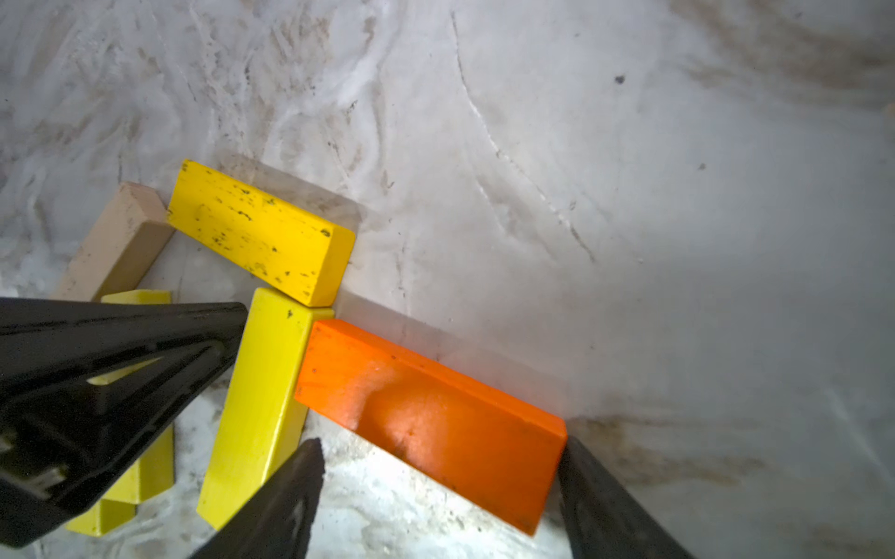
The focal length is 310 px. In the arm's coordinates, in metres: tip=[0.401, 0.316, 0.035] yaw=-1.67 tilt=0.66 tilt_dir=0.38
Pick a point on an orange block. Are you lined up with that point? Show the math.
Orange block: at (430, 416)
Spot straight below the gripper: (442, 456)
Error right in the picture ≈ -0.004 m
Error up in the picture ≈ 0.011 m
Picture right, in the arm's axes = (cos(yaw), sin(yaw)) = (cos(-1.67), sin(-1.67)) = (-0.099, -0.995)
Picture up, in the arm's axes = (-sin(yaw), cos(yaw)) = (0.995, -0.099)
Move = error right × picture right + error up × picture up = -0.004 × (-0.099, -0.995) + 0.011 × (0.995, -0.099) = (0.011, 0.003) m
Goal = tip + move = (0.401, 0.316) + (0.011, 0.003) = (0.412, 0.319) m
Length of the move = √(0.011² + 0.003²) = 0.011 m
Lined up (within 0.02 m)? 0.011 < 0.02, so yes
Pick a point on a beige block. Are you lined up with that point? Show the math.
Beige block: at (116, 242)
Spot straight below the gripper: (442, 456)
Error right in the picture ≈ -0.169 m
Error up in the picture ≈ 0.073 m
Picture right, in the arm's axes = (cos(yaw), sin(yaw)) = (cos(-1.67), sin(-1.67)) = (-0.099, -0.995)
Picture up, in the arm's axes = (-sin(yaw), cos(yaw)) = (0.995, -0.099)
Move = error right × picture right + error up × picture up = -0.169 × (-0.099, -0.995) + 0.073 × (0.995, -0.099) = (0.089, 0.161) m
Goal = tip + move = (0.401, 0.316) + (0.089, 0.161) = (0.490, 0.477) m
Length of the move = √(0.089² + 0.161²) = 0.184 m
Lined up (within 0.02 m)? 0.184 ≥ 0.02, so no
